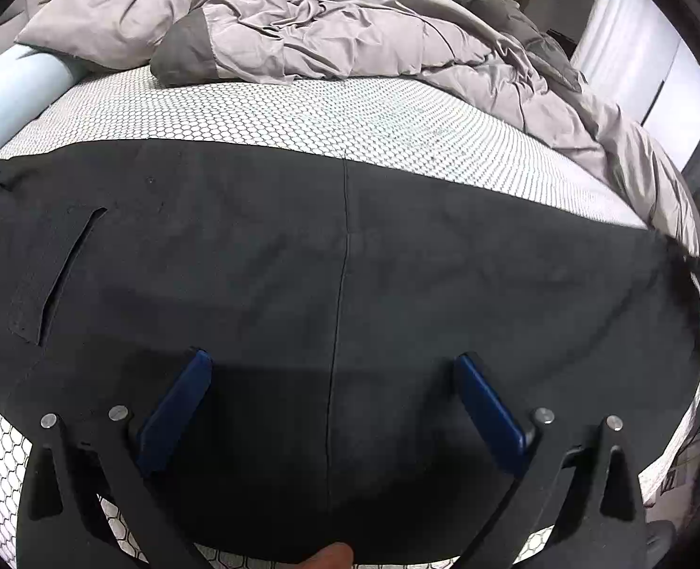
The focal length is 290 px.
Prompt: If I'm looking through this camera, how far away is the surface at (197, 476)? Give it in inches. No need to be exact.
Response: 3 inches

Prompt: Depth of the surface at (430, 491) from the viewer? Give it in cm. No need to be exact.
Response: 10 centimeters

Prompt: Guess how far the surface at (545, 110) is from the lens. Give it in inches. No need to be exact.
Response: 18 inches

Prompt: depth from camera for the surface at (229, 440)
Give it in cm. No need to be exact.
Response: 10 centimeters

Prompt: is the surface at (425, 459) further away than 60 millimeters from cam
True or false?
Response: true

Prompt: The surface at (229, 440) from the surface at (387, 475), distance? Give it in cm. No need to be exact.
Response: 6 centimeters

